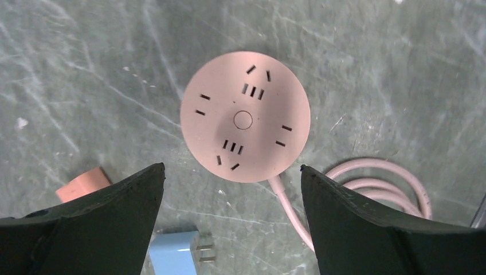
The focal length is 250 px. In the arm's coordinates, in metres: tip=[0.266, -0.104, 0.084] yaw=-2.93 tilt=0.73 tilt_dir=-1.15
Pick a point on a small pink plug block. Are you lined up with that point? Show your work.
Small pink plug block: pixel (91, 180)
Spot straight below the gripper: (245, 151)
Gap right in the image ≈ -0.147 m
Gap up in the image ≈ -0.038 m
Image right, in the arm's axes = (cos(yaw), sin(yaw)) = (cos(-2.93), sin(-2.93)) = (-0.978, -0.210)
Image up, in the arm's axes = (-sin(yaw), cos(yaw)) = (0.210, -0.978)
Move = gap right × image right + gap up × image up = -0.147 × (-0.978, -0.210) + (-0.038) × (0.210, -0.978) = (0.136, 0.068) m
New position = tip + move = (0.266, -0.104) + (0.136, 0.068) = (0.402, -0.036) m
Length of the move = √(0.136² + 0.068²) = 0.152 m
Lined up (within 0.02 m)? 0.152 ≥ 0.02, so no
